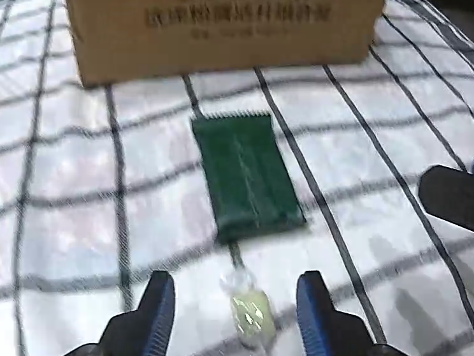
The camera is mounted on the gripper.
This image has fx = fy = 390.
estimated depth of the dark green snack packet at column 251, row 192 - 21 centimetres
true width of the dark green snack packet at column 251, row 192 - 5 centimetres
